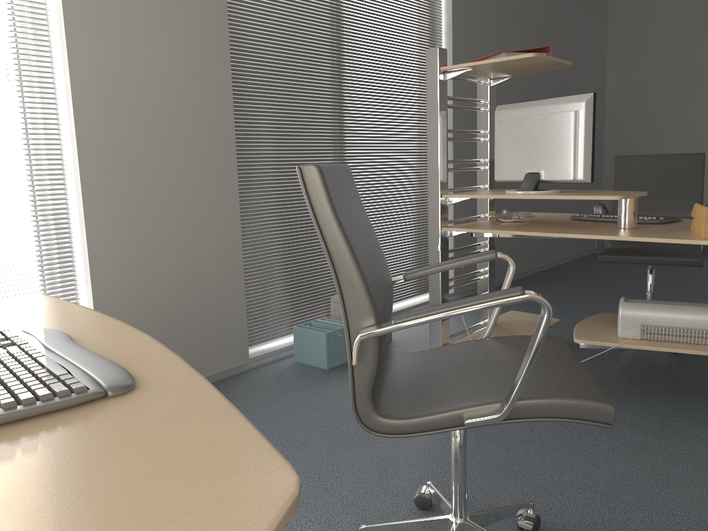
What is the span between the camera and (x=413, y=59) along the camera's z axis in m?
4.21

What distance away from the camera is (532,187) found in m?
2.75

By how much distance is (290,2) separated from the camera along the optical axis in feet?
11.0

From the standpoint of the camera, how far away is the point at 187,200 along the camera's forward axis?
2879mm

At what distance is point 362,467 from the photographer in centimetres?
214

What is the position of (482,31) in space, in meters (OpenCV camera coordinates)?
(0.99, -1.80, 4.72)

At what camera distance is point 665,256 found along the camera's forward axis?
3.12 meters

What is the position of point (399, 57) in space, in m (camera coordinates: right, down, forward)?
(0.31, -1.39, 4.09)

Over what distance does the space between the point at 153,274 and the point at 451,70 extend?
1.65 metres

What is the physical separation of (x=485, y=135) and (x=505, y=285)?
170 cm

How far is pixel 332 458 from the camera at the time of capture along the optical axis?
2210 mm

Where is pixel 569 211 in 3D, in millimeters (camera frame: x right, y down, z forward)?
(2193, -553, 6244)

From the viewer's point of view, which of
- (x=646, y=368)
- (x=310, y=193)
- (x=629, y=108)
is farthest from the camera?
(x=629, y=108)

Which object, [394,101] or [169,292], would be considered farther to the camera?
[394,101]

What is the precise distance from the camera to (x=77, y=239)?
8.50 ft

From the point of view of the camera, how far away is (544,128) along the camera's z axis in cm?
272

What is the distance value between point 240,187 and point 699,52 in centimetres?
524

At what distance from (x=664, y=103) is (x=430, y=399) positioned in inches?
242

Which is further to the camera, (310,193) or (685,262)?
(685,262)

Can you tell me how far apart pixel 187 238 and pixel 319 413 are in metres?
1.03

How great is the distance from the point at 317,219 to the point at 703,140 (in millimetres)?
6182

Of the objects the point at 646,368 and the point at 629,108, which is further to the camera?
the point at 629,108

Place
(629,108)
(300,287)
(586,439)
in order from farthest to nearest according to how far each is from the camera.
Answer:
(629,108), (300,287), (586,439)
